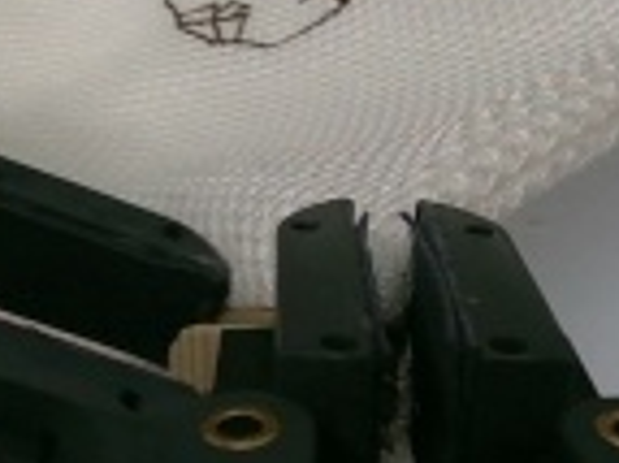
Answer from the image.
What's farther from the viewpoint: the spot at (261, 456) or the spot at (196, 201)?
=> The spot at (196, 201).
I need the actual distance from the spot at (257, 201) to the spot at (75, 36), not the on-screen one. Use inches.
=> 5.3 in.
Any idea how far the spot at (261, 456) is from the spot at (538, 235) (inches)?
=> 5.5 in.
For this image, determine the depth of the spot at (257, 201). Use inches.
=> 5.7 in.
How far away does the spot at (538, 235) sit from the point where this was shot (inches)?
=> 7.8 in.
